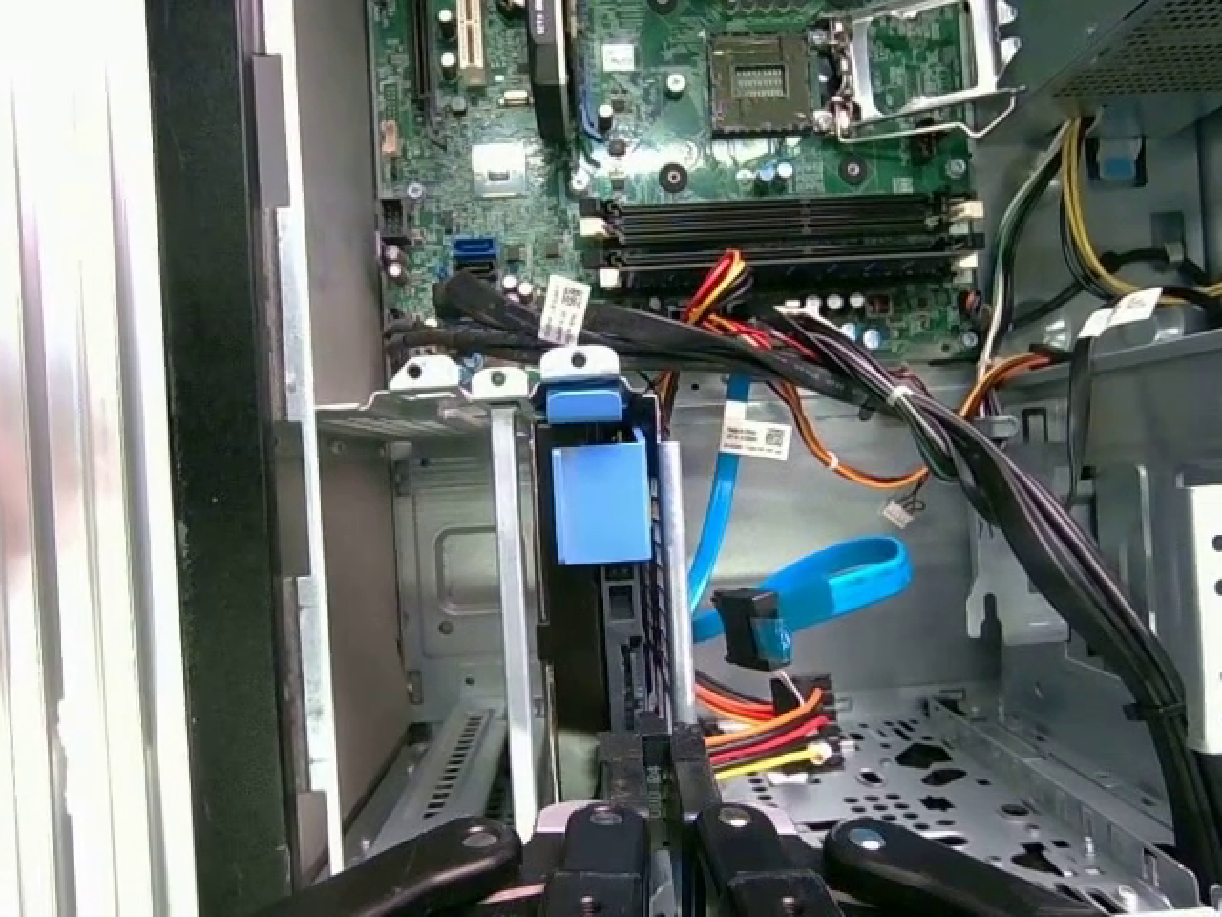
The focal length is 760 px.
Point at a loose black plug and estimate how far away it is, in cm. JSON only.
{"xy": [749, 627], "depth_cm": 21.0}
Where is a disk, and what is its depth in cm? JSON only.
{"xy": [602, 501], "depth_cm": 16.8}
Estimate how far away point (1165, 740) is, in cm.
19.2
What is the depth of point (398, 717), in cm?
29.1
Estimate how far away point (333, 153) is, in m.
0.255
